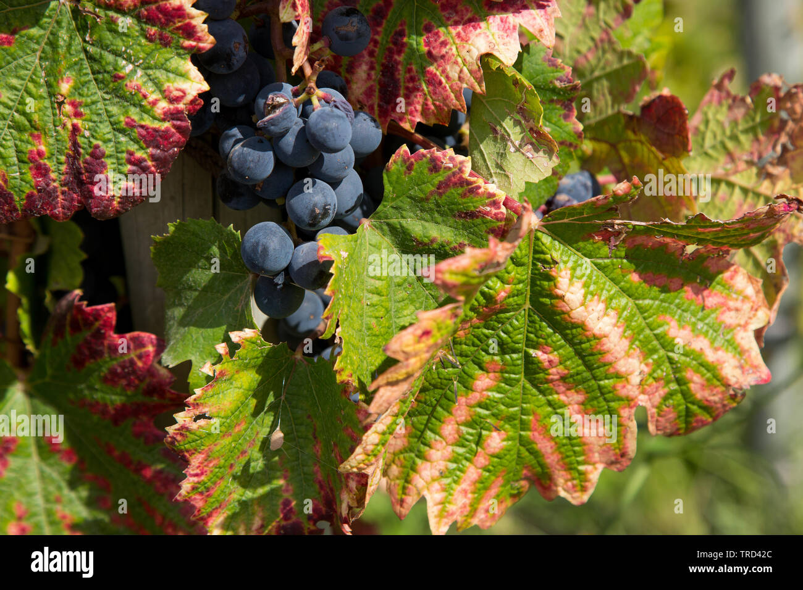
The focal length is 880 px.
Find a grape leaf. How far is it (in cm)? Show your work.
Position in the image: (577, 359)
Endpoints: (390, 490), (798, 205)
Span in pixels = √((798 - 390)² + (490 - 205)²) = 498 px
Real span ≈ 13.6 cm
Depth = focal length · real span / span in pixels = 880 · 13.6 / 498 = 24.0 cm
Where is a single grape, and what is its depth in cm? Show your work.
Position in the image: (267, 248)
Endpoints: (256, 272), (278, 224)
Span in pixels = √((278 - 256)² + (272 - 224)²) = 53 px
Real span ≈ 1.3 cm
Depth = focal length · real span / span in pixels = 880 · 1.3 / 53 = 21.6 cm
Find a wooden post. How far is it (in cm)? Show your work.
Position in the image: (155, 220)
Endpoints: (134, 328), (211, 171)
Span in pixels = √((211 - 134)² + (328 - 171)²) = 175 px
Real span ≈ 5.0 cm
Depth = focal length · real span / span in pixels = 880 · 5.0 / 175 = 25.1 cm
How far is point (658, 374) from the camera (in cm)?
24.7
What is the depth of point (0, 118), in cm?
20.9
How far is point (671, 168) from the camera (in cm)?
26.4
